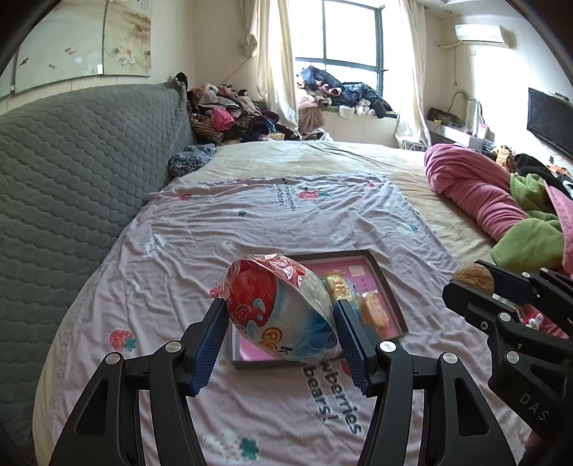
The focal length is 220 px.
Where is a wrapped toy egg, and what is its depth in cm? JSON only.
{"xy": [281, 308], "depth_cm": 9.7}
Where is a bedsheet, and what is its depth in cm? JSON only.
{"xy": [179, 251], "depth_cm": 53.3}
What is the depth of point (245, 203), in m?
0.70
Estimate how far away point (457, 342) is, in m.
0.30
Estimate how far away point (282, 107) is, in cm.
202.2
